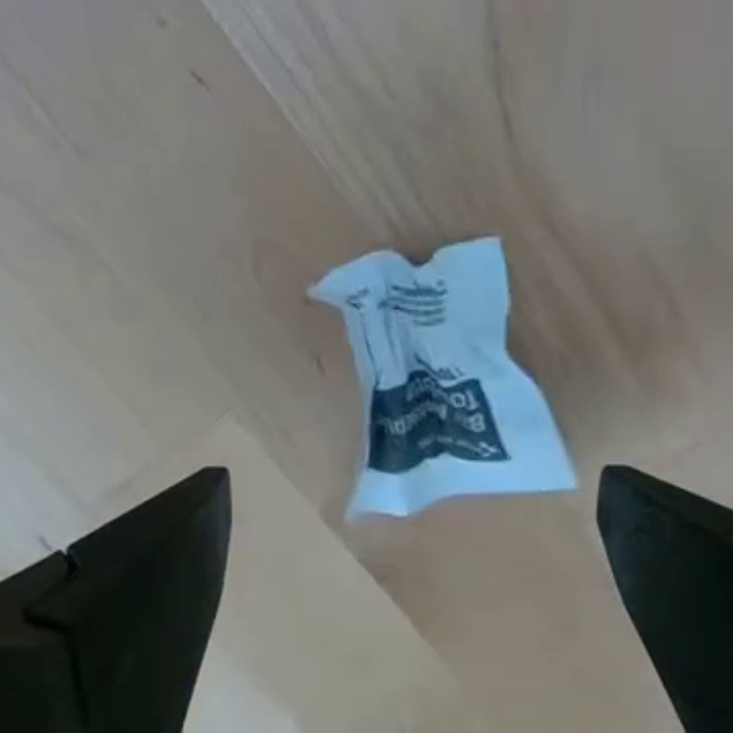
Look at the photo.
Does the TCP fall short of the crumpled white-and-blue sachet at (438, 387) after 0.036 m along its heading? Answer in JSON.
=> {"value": false}
